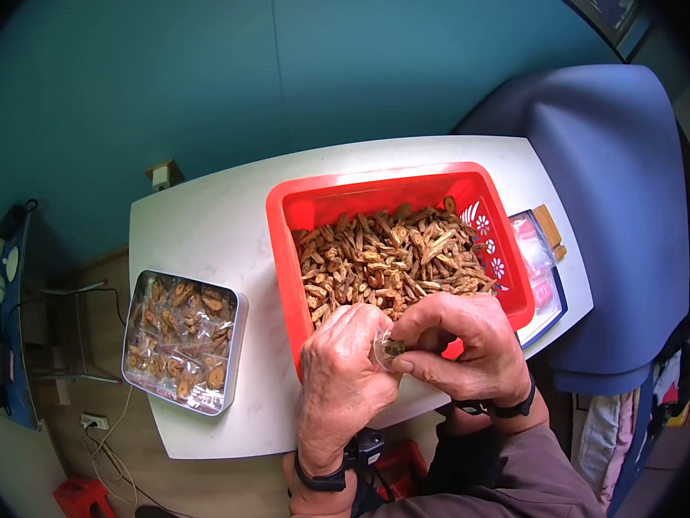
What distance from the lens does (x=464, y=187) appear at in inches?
14.25

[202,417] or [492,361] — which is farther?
[202,417]

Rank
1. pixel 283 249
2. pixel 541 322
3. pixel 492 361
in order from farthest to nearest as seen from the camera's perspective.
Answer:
1. pixel 541 322
2. pixel 283 249
3. pixel 492 361

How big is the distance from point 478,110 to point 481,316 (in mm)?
712

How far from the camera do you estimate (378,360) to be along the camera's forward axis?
7.57 inches

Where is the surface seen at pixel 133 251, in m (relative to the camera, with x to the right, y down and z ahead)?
(-0.388, -0.016, 0.373)

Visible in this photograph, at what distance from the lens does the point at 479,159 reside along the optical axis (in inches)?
19.68

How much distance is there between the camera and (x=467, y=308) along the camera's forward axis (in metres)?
0.155

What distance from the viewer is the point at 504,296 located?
1.043 feet

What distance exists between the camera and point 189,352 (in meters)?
0.320

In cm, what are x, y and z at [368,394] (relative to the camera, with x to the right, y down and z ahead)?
(1.9, 10.1, 18.1)

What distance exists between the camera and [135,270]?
36.2cm

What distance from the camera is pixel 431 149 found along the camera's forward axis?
490 mm

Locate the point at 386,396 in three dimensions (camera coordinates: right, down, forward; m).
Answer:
(0.033, 0.105, 0.182)

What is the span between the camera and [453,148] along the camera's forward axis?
0.501 m

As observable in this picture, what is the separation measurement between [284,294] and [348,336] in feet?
0.312

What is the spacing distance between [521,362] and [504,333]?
51 millimetres

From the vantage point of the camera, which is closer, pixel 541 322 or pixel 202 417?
pixel 202 417

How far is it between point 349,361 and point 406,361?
43 millimetres

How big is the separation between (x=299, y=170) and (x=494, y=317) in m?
0.391

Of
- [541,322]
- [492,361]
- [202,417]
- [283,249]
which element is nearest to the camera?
[492,361]

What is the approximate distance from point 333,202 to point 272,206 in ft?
0.256

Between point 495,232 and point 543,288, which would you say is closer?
point 495,232
